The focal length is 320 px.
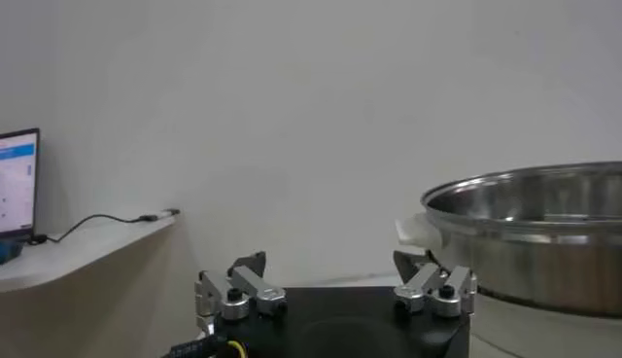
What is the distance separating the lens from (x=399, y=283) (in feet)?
2.166

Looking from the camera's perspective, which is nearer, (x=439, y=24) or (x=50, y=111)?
(x=439, y=24)

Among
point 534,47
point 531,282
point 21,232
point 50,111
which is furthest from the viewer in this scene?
point 50,111

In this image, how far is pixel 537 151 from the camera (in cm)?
64.9

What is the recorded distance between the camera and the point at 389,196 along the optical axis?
2.262 ft

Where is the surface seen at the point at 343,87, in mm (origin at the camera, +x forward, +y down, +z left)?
(670, -199, -62)

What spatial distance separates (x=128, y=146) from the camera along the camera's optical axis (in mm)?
729

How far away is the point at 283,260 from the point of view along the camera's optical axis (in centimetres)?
72.8

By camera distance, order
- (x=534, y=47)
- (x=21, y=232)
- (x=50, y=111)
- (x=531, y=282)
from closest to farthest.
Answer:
(x=531, y=282) → (x=534, y=47) → (x=21, y=232) → (x=50, y=111)

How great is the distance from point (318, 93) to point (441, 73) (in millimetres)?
256

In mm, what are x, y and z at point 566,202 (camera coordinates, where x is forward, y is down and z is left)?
(447, 29, -357)

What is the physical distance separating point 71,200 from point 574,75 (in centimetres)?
113.6

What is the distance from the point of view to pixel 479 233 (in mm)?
281

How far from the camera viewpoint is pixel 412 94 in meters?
0.659

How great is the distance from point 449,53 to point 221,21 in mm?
482

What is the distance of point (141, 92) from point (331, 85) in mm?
427

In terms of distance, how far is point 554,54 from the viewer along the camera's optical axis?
625 millimetres

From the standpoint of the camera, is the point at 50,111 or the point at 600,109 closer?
the point at 600,109

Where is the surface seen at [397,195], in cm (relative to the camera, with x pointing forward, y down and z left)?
(68.7, 2.8, -17.8)

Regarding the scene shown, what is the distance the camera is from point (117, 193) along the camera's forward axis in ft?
2.445

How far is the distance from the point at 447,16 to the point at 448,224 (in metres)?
0.515

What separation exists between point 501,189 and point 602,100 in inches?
14.68

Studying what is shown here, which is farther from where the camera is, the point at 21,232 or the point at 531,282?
the point at 21,232
